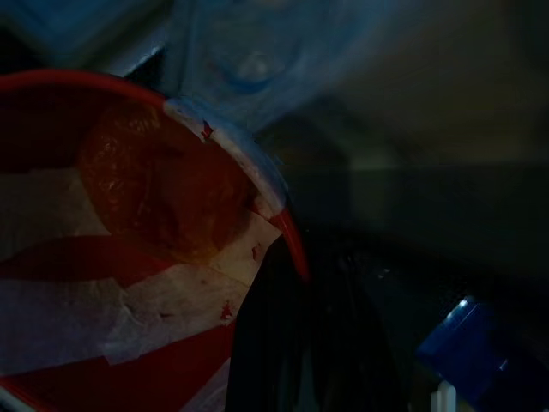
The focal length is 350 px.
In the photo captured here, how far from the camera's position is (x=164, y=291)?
0.143m

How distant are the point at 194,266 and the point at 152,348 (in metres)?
0.035

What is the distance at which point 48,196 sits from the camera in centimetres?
12.5

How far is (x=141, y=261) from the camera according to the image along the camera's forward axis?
143 mm

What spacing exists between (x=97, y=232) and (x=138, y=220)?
0.077ft

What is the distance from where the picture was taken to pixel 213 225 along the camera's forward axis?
13.0cm

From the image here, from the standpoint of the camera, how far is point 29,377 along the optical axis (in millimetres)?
105

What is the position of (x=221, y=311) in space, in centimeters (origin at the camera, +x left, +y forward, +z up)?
(2.2, 13.8, -4.2)

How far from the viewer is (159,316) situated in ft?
0.465

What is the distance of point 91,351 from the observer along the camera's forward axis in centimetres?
12.7

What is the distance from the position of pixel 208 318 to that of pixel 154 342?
0.075 ft

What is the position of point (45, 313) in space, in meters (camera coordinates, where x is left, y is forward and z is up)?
(0.080, 0.121, -0.038)

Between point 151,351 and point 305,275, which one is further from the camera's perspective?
point 151,351

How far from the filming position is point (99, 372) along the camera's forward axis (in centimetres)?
12.4

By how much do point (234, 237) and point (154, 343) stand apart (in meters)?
0.053

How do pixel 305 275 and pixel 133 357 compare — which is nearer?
pixel 305 275

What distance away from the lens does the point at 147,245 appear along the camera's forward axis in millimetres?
133

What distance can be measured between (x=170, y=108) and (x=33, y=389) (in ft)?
0.314

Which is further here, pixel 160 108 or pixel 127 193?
pixel 127 193

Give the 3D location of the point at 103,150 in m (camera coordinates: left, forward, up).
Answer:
(0.059, 0.120, 0.018)
